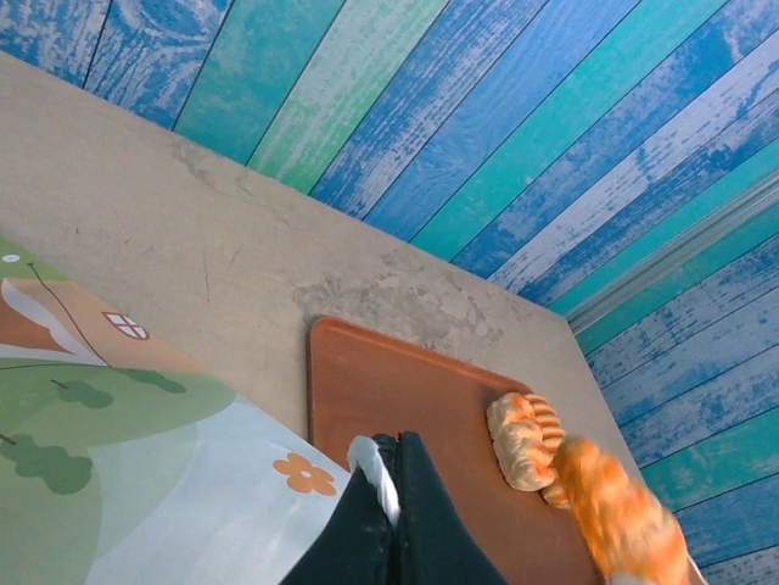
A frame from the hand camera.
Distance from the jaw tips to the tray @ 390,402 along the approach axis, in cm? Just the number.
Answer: 32.2
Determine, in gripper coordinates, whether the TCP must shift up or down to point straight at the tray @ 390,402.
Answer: down
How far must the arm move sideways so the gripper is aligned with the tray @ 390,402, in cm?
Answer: 0.4 to the left
